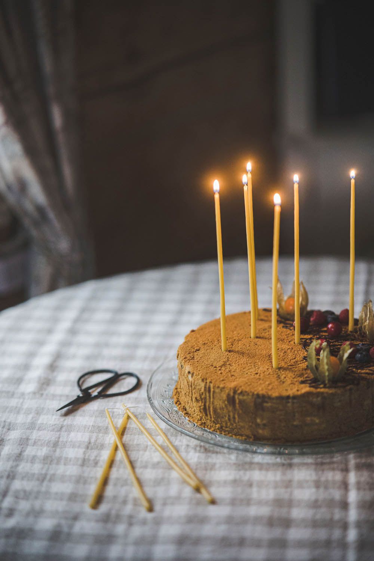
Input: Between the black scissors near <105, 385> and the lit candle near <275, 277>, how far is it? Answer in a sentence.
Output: The distance separating the lit candle near <275, 277> and the black scissors near <105, 385> is roughly 233 mm.
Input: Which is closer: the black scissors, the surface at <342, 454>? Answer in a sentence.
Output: Of the two, the black scissors and the surface at <342, 454>, the one nearest the camera is the surface at <342, 454>.
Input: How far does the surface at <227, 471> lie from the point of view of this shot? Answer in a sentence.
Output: In camera coordinates, the surface at <227, 471> has a depth of 715 mm.
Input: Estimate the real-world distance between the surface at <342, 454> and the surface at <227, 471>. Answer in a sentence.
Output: The straight-line distance between the surface at <342, 454> and the surface at <227, 471> is 105 mm.
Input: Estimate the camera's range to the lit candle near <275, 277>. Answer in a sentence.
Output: From where the picture was taken, the lit candle near <275, 277> is about 759 mm away.
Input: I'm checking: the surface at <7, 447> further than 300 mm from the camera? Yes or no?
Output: Yes
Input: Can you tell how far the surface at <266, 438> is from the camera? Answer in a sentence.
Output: The distance from the camera to the surface at <266, 438> is 754 mm.
